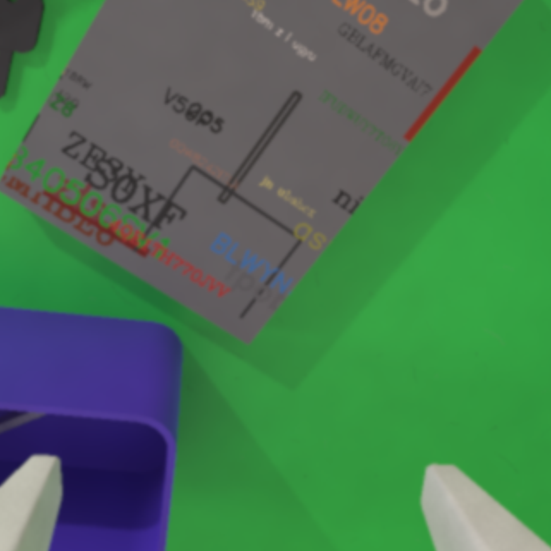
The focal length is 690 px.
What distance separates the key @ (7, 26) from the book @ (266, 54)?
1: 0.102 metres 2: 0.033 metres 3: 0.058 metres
1
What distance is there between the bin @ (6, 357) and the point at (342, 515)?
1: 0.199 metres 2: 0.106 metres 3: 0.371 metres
1
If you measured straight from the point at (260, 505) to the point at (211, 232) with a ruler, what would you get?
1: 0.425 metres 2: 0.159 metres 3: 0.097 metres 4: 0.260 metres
2
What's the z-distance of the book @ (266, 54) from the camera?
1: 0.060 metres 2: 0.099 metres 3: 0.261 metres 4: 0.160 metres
3
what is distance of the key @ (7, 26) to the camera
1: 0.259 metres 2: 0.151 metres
1
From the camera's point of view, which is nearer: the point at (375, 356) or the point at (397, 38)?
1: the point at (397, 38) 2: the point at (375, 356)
1
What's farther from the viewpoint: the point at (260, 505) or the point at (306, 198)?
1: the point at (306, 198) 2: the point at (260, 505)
2
